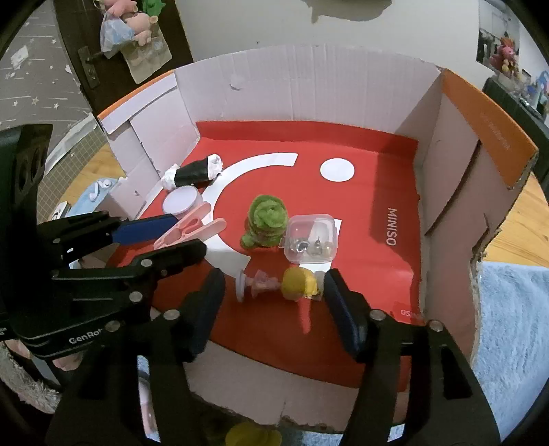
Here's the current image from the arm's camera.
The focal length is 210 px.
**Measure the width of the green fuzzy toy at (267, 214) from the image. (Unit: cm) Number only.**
2.5

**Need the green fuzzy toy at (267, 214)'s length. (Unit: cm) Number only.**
3.5

